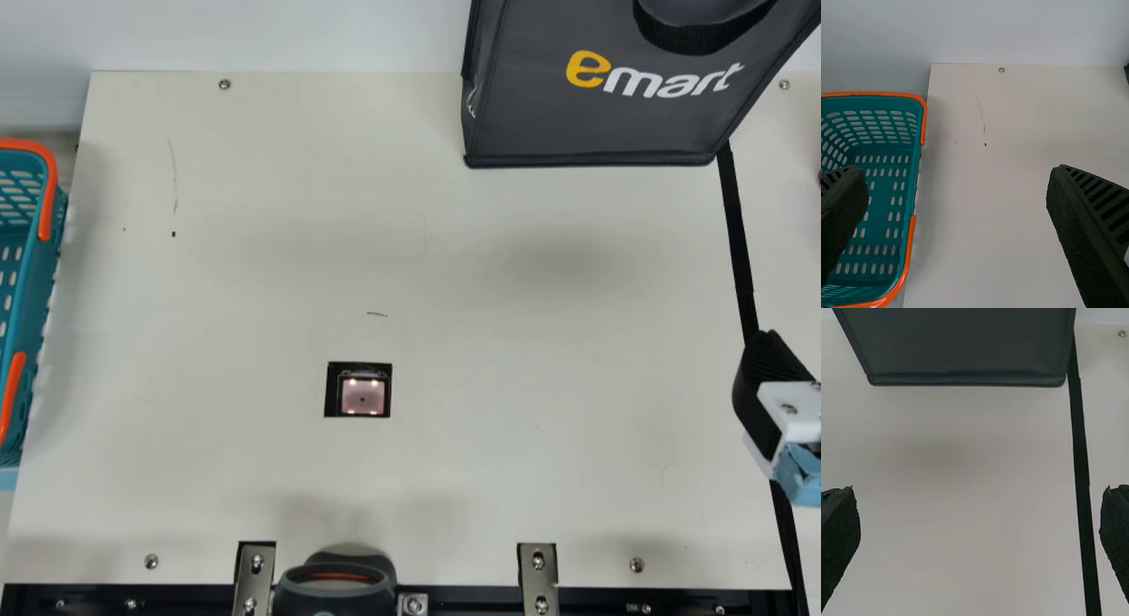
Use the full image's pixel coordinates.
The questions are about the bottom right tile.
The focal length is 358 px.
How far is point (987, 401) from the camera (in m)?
0.520
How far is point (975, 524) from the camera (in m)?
0.442
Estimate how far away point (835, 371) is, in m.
0.540
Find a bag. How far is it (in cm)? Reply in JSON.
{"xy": [961, 342], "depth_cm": 44.6}
